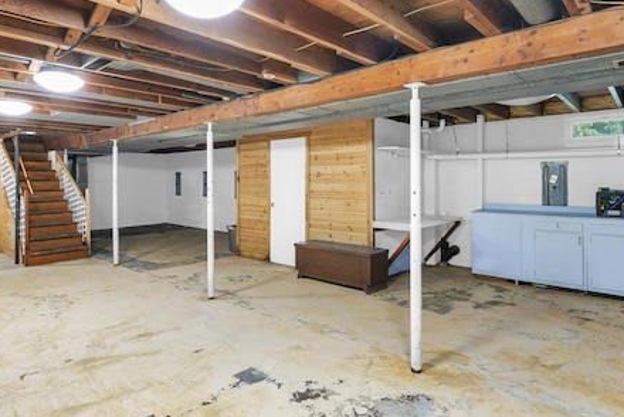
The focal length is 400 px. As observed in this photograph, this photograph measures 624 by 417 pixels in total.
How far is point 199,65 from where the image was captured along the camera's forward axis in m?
3.25

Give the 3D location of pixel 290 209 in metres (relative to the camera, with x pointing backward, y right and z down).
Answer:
(-6.34, -0.37, -0.01)

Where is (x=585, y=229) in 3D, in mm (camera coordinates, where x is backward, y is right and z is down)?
(-4940, 3122, 212)

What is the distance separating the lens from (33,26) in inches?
88.8

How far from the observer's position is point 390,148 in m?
5.48

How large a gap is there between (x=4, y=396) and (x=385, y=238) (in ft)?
14.7

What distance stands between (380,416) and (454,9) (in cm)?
247

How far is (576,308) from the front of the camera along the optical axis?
14.8 feet

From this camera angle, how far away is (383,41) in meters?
3.06

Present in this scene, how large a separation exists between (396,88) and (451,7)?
27.1 inches

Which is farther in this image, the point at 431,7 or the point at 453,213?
the point at 453,213

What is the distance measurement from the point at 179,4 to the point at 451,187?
5654mm

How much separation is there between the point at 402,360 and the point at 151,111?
420 centimetres

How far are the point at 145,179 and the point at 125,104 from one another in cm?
706

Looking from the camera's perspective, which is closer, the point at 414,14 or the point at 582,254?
the point at 414,14

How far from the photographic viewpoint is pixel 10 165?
6.75 m

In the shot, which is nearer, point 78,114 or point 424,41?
point 424,41

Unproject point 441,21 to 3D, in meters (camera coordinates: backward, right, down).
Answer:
(-2.65, 0.86, -1.25)

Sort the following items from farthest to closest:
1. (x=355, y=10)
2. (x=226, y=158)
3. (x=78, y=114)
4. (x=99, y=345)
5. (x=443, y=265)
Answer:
(x=226, y=158) > (x=443, y=265) > (x=78, y=114) > (x=99, y=345) > (x=355, y=10)

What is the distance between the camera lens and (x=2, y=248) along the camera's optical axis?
704 centimetres

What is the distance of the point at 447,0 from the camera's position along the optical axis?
2.32 meters

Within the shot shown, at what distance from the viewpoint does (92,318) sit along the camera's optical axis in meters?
3.80

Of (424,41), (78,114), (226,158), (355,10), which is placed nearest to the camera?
(355,10)
